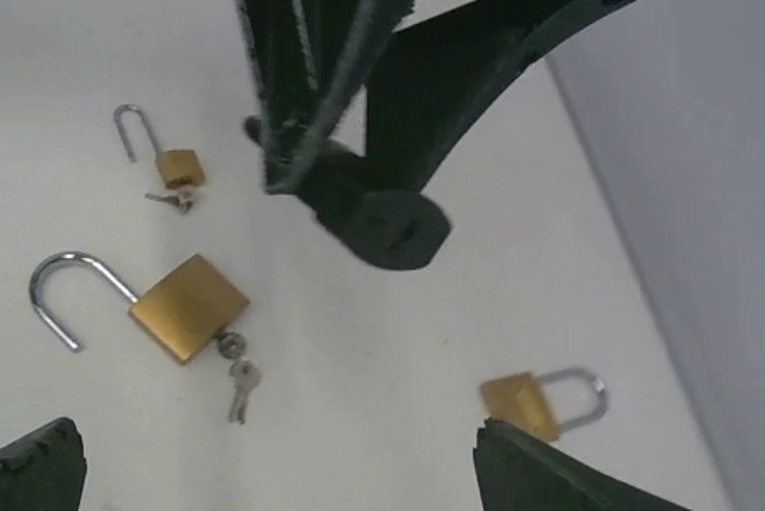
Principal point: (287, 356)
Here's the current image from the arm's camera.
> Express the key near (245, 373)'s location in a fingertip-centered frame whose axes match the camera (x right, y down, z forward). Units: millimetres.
[-27, -6, 298]
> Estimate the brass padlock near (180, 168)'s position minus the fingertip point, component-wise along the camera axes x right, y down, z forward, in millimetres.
[-77, -154, 333]
